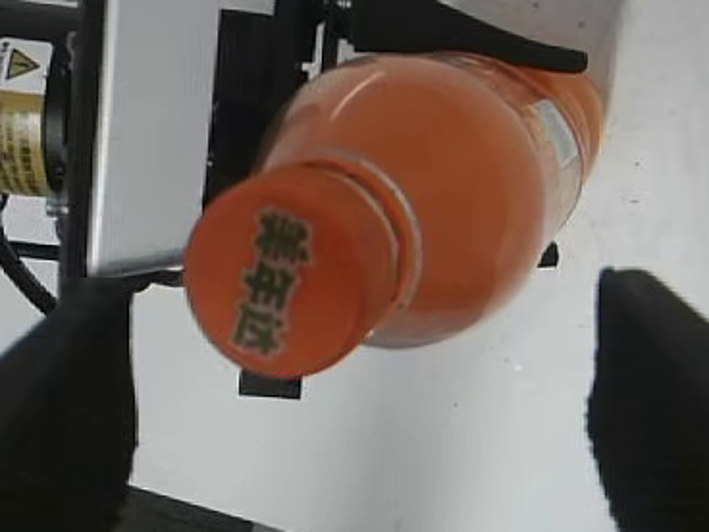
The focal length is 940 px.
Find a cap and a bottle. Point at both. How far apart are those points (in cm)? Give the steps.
Cap: pixel (295, 251), depth ≈ 13.2 cm
Bottle: pixel (415, 184), depth ≈ 15.9 cm
Difference in the image plane ≈ 2.0 cm
Depth difference = 15.9 - 13.2 = 2.7 cm
Straight-line distance = √(difference in the image plane² + depth difference²) = √(2.0² + 2.7²) = 3.4 cm
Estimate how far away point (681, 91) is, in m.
0.338
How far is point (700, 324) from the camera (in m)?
0.102
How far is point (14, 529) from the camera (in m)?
0.083
